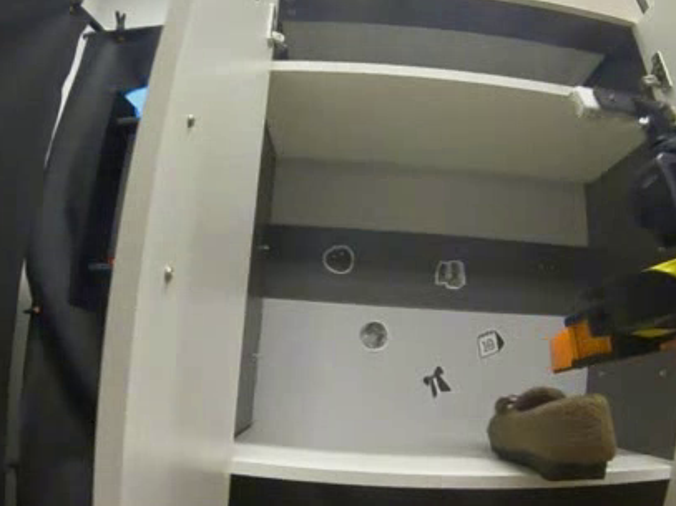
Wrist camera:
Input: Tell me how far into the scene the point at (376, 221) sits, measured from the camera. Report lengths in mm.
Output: 782
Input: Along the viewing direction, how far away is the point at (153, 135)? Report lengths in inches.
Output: 9.4
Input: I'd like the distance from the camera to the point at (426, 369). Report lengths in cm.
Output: 74.7
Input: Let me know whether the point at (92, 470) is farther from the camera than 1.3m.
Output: no
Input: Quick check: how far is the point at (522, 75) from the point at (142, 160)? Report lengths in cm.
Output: 72.0
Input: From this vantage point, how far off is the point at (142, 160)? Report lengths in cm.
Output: 23.4
